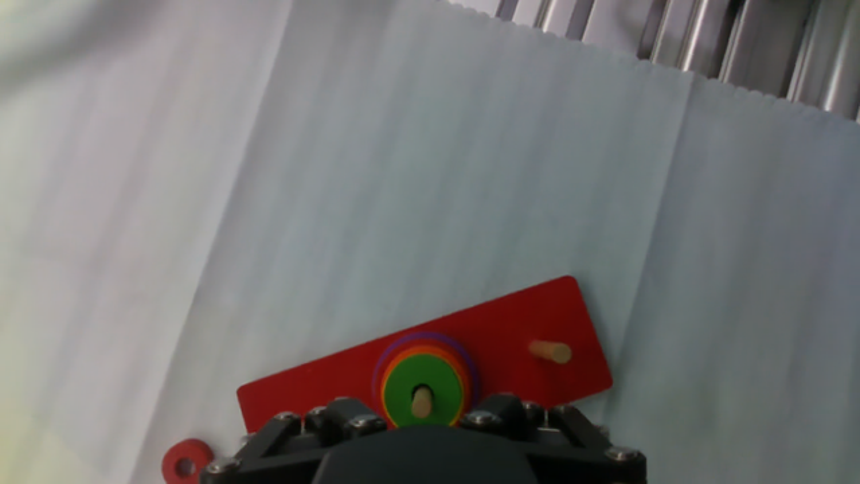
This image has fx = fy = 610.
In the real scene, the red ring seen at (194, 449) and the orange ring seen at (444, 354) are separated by 5.4 inches, point to point.
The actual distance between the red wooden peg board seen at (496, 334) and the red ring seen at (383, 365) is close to 2.3 inches.
